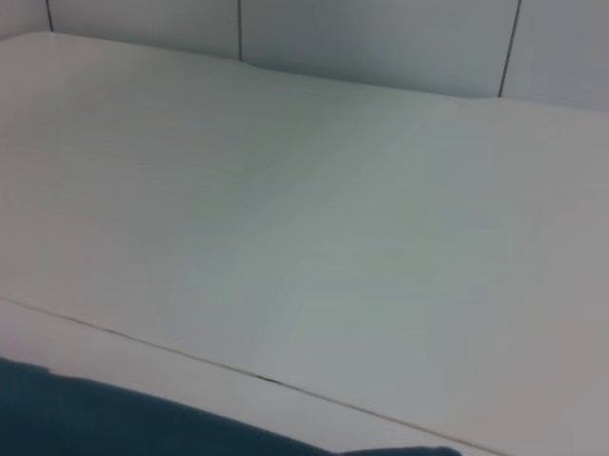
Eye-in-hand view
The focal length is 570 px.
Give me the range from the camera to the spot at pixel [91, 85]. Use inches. 30.6
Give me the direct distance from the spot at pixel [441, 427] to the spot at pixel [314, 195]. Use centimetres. 27.2
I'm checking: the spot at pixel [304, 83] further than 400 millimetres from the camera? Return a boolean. True
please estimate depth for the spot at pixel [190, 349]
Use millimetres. 362
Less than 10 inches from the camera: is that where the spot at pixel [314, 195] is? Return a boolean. False
